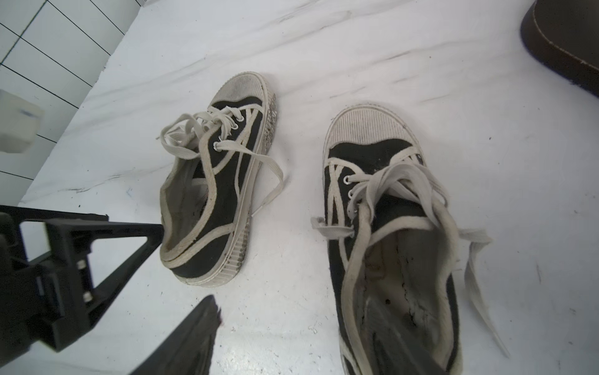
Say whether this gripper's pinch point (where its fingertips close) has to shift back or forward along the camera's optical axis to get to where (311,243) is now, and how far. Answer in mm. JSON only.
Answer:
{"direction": "forward", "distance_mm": 127}

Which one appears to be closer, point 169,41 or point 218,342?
point 218,342

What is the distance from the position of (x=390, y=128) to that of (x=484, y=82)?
123 mm

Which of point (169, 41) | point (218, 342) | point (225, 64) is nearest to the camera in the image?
point (218, 342)

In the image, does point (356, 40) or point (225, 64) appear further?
point (225, 64)

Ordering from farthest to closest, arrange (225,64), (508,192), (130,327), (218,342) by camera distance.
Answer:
(225,64) > (130,327) > (218,342) > (508,192)

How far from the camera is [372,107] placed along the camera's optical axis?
0.218 metres

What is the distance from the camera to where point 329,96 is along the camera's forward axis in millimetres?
271

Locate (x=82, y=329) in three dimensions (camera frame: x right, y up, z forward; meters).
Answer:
(-0.142, -0.091, 0.143)

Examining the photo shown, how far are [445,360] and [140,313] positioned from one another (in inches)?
11.97

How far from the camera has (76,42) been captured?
16.97 inches

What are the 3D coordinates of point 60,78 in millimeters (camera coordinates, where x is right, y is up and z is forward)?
(-467, 204, 423)

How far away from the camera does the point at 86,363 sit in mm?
251

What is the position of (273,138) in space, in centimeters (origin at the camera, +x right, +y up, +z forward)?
(-2.3, 5.9, 27.4)

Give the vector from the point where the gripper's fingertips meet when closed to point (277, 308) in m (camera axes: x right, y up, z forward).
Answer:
(-0.014, -0.064, 0.116)

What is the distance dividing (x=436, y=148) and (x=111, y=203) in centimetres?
44.2

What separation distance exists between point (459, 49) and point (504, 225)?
190 millimetres

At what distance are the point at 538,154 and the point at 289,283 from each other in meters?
0.259

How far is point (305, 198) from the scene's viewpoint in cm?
23.8

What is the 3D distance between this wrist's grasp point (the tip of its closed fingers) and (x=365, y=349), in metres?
0.068

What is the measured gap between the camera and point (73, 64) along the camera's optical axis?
43.4 centimetres

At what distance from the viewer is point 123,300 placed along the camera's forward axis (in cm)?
26.3

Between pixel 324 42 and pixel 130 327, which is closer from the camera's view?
pixel 130 327

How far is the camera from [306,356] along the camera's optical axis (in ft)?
0.632

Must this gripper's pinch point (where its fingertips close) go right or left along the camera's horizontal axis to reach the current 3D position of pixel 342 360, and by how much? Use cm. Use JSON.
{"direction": "right", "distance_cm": 4.4}

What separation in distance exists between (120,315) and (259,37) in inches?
16.42

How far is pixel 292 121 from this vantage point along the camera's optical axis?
0.274 m
